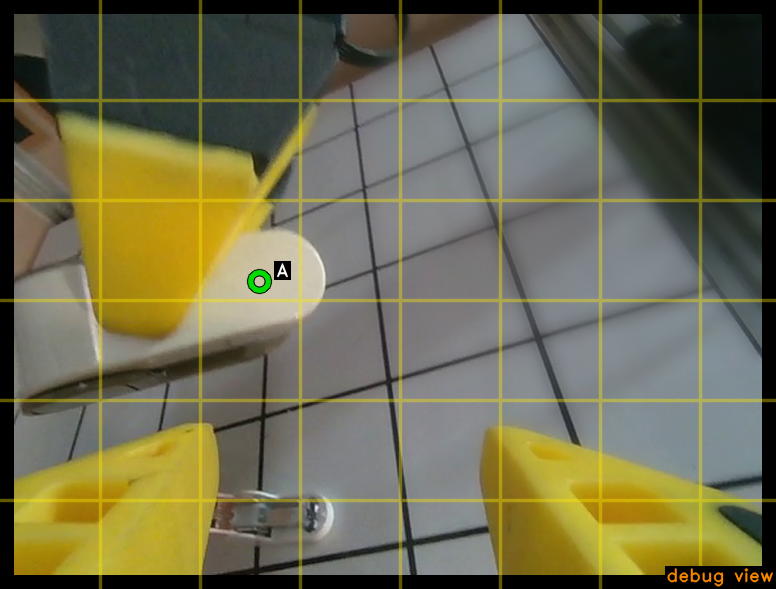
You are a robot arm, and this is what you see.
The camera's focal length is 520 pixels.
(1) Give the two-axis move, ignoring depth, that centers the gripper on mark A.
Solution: I'd say 0.019 metres to the left and 0.019 metres up.
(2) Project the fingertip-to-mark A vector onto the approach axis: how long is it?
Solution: About 0.030 metres along the axis.
